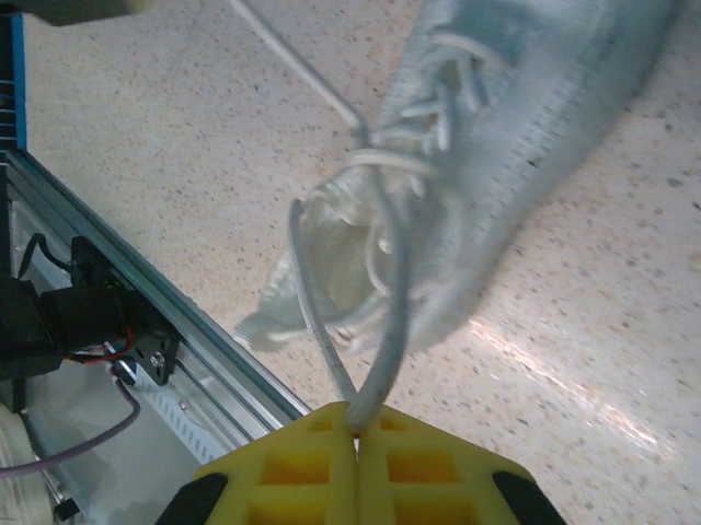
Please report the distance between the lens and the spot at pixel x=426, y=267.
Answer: 7.1 inches or so.
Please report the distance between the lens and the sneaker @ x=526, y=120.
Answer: 6.4 inches or so.
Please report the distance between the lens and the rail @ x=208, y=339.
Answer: 14.9 inches or so.
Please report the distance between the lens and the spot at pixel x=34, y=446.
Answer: 30.2 inches or so.
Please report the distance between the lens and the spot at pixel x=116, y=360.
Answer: 19.3 inches or so.
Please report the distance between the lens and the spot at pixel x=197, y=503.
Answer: 2.2 inches or so.
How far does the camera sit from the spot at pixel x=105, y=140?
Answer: Depth: 16.3 inches.
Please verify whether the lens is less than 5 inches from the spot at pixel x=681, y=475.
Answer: no
